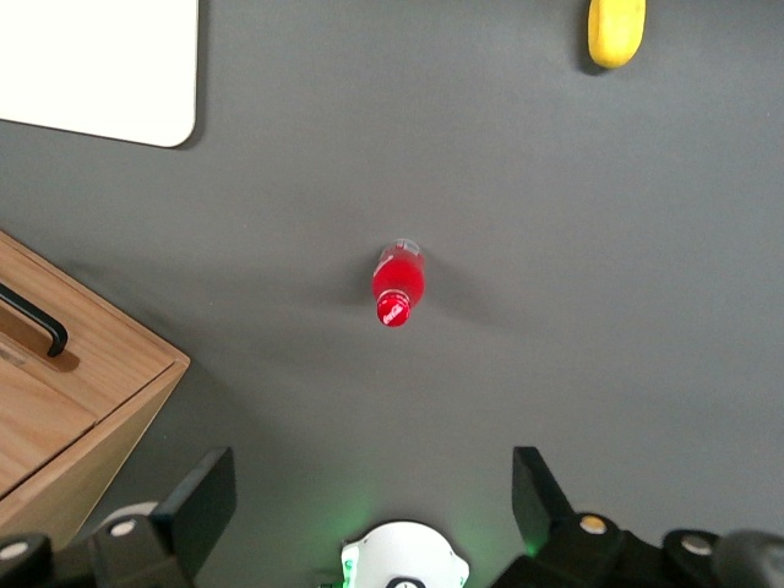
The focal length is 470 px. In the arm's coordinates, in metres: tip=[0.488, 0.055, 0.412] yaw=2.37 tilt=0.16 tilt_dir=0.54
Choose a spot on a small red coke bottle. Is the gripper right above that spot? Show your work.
Small red coke bottle: pixel (398, 276)
Going straight down, the gripper lands at: (403, 251)
Offset right in the picture ~ -0.002 m
Offset up in the picture ~ -0.011 m
Picture right, in the arm's axes = (cos(yaw), sin(yaw)) = (cos(2.37), sin(2.37)) = (-0.717, 0.697)
Picture up, in the arm's axes = (-sin(yaw), cos(yaw)) = (-0.697, -0.717)
Move = offset right * picture right + offset up * picture up = -0.002 * (-0.717, 0.697) + (-0.011) * (-0.697, -0.717) = (0.009, 0.006) m
Target = tip + move = (0.488, 0.055) + (0.009, 0.006) = (0.497, 0.061) m
Length of the move = sqrt(0.009**2 + 0.006**2) = 0.011 m
Lined up (within 0.02 m)? 0.011 < 0.02, so yes
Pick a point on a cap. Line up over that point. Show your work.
Cap: pixel (393, 306)
Going straight down, the gripper lands at: (403, 251)
Offset right in the picture ~ -0.005 m
Offset up in the picture ~ -0.024 m
Picture right, in the arm's axes = (cos(yaw), sin(yaw)) = (cos(2.37), sin(2.37)) = (-0.717, 0.697)
Picture up, in the arm's axes = (-sin(yaw), cos(yaw)) = (-0.697, -0.717)
Move = offset right * picture right + offset up * picture up = -0.005 * (-0.717, 0.697) + (-0.024) * (-0.697, -0.717) = (0.020, 0.014) m
Target = tip + move = (0.488, 0.055) + (0.020, 0.014) = (0.508, 0.069) m
Length of the move = sqrt(0.020**2 + 0.014**2) = 0.024 m
Lined up before the move (within 0.02 m)? 0.024 >= 0.02, so no
